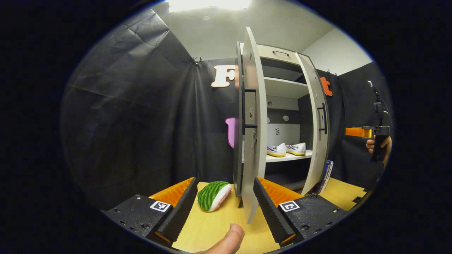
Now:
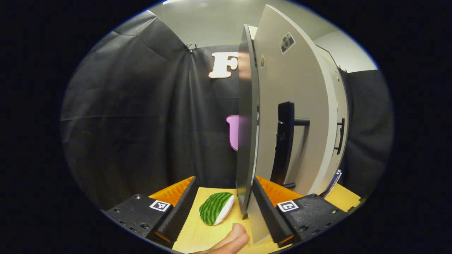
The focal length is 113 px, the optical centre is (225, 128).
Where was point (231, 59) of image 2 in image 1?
[229, 71]
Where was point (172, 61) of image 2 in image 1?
[181, 71]
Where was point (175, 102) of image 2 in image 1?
[183, 105]
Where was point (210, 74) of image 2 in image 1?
[212, 84]
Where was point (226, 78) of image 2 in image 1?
[225, 87]
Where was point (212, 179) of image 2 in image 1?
[211, 174]
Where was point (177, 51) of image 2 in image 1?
[185, 62]
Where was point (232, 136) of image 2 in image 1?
[230, 135]
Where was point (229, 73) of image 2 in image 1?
[227, 83]
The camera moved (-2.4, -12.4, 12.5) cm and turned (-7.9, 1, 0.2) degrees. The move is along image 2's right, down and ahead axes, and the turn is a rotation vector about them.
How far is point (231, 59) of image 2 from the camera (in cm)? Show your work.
Same point in image 1: (229, 71)
Lens distortion: too large to triangulate
Depth ≈ 75.8 cm
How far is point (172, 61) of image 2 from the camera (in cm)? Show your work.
Same point in image 1: (181, 71)
Lens distortion: too large to triangulate
Depth ≈ 53.5 cm
